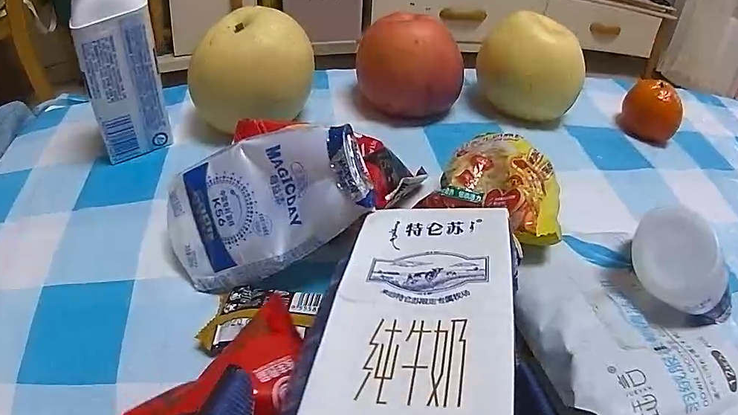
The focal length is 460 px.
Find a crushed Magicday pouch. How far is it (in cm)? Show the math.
Pixel: (263, 213)
Opposite edges: (243, 141), (287, 266)
Size in the image = √((287 - 243)² + (266 - 141)²) = 133 px
Actual size ≈ 5.5 cm
Distance from the camera = focal length × actual size / size in the image = 460 × 5.5 / 133 = 19.0 cm
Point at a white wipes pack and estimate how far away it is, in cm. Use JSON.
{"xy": [649, 362], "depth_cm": 13.4}
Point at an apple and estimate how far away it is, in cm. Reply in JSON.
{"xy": [410, 65], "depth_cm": 26.6}
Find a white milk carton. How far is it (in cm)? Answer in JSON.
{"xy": [408, 399], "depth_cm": 10.3}
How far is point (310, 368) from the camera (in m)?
0.115
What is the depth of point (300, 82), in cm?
26.2
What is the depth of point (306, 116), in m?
0.300
